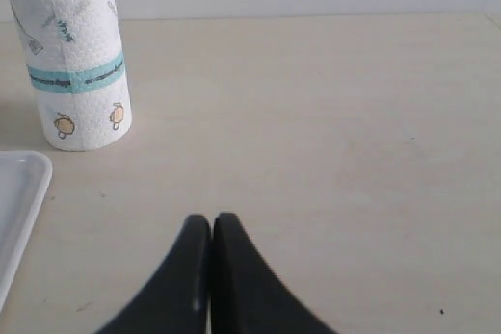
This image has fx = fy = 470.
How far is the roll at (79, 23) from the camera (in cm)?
36.2
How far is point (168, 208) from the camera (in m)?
0.369
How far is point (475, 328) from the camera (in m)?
0.285
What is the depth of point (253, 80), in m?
0.524
